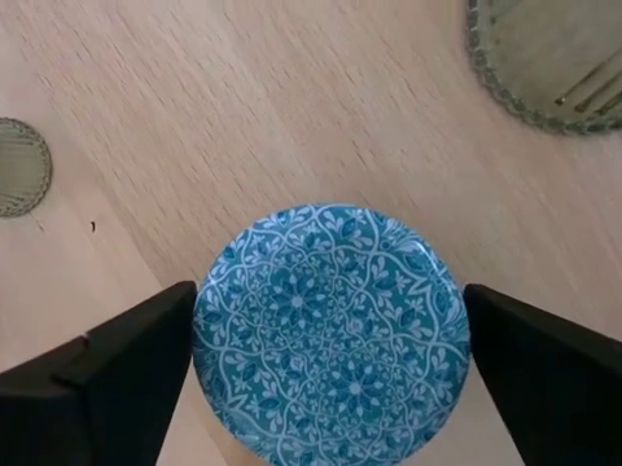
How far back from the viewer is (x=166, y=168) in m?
0.133

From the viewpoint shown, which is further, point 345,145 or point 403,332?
point 345,145

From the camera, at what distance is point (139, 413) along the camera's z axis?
74mm

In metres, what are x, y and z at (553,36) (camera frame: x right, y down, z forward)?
(0.062, -0.050, 0.109)

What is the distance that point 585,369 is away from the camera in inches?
2.74

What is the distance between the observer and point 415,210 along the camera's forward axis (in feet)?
0.428

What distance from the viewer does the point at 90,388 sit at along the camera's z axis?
0.193ft

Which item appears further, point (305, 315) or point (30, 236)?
point (30, 236)

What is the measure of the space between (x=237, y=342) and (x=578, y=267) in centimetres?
10.6

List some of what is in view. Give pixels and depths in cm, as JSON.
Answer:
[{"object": "blue patterned candle holder", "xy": [332, 335], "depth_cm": 8.3}]

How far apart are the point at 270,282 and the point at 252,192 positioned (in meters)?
0.054

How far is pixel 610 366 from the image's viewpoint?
0.066 m

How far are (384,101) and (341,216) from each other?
0.062m

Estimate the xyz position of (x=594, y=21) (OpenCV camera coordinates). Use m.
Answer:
(0.070, -0.052, 0.106)

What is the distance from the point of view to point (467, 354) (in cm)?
8.3

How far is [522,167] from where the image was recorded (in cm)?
12.9

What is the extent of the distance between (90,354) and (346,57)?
10.9cm

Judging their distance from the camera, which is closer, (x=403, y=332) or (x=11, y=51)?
(x=403, y=332)
